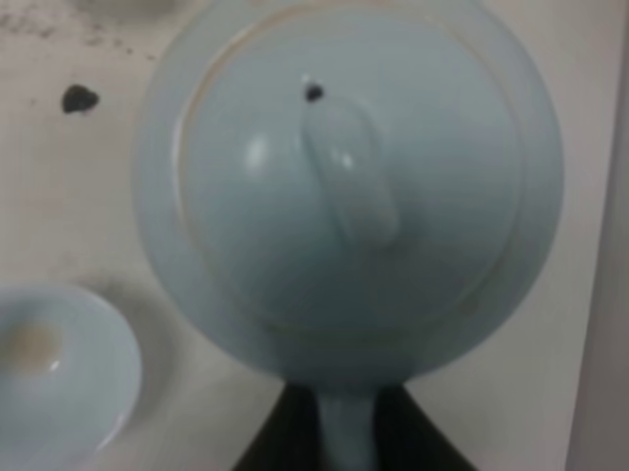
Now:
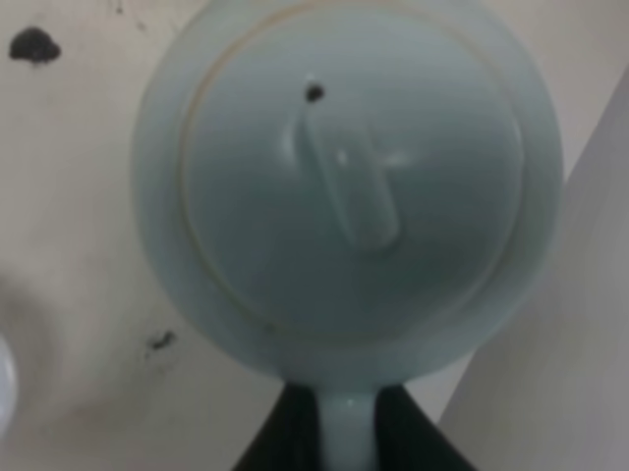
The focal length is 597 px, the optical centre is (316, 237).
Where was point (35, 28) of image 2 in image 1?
[77, 85]
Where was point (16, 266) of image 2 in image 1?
[123, 272]
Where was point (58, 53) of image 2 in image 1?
[97, 100]
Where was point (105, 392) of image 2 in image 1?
[230, 365]
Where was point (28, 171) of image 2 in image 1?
[106, 195]
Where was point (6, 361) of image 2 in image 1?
[123, 331]
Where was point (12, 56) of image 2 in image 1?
[65, 111]
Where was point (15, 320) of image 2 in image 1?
[137, 317]
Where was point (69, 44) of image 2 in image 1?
[105, 91]
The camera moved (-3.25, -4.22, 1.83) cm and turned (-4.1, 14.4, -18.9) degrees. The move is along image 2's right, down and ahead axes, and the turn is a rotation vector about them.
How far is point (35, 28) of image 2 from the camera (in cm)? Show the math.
In image 1: (77, 85)
Lens distortion: small
Without the rotation = (77, 85) rotated by (4.1, -14.4, 18.9) degrees = (-43, -94)
Parallax in y = -94 - 28 = -122 px
Pixels from centre = -94 - 237 = -331 px
Depth = (focal length · move down - pixels from centre · move ahead) / parallax = (597 · (-4.22) - (-331) · 1.83) / (-122) = (-2519.34 - (-605.73)) / (-122) = -1913.61 / (-122) = 15.7 cm
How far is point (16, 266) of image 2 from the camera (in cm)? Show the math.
In image 1: (123, 272)
Lens distortion: small
Without the rotation = (123, 272) rotated by (4.1, -14.4, 18.9) degrees = (-53, 132)
Parallax in y = 132 - 266 = -134 px
Pixels from centre = 132 - 237 = -105 px
Depth = (focal length · move down - pixels from centre · move ahead) / parallax = (597 · (-4.22) - (-105) · 1.83) / (-134) = (-2519.34 - (-192.15)) / (-134) = -2327.19 / (-134) = 17.4 cm
